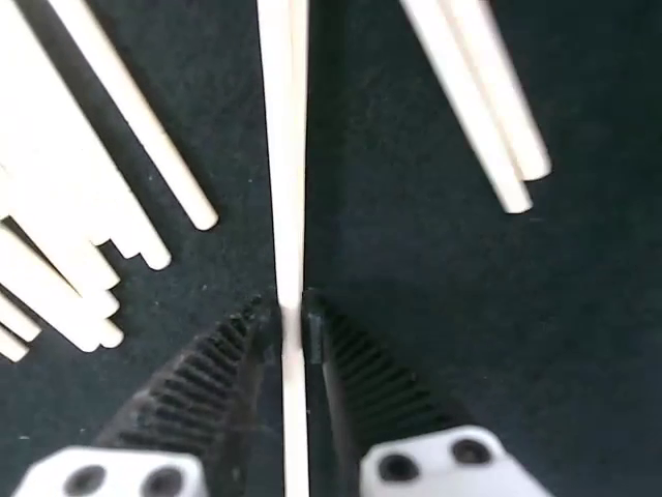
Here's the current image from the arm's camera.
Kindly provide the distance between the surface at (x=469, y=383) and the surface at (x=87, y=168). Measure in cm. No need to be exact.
about 13 cm
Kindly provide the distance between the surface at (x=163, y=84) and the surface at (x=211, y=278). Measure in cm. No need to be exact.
about 5 cm
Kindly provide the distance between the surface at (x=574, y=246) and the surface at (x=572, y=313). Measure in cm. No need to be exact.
about 2 cm
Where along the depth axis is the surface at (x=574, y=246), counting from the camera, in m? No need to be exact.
about 0.13 m
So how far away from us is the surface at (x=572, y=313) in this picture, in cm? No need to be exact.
about 14 cm
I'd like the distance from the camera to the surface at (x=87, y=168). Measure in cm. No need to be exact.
about 11 cm
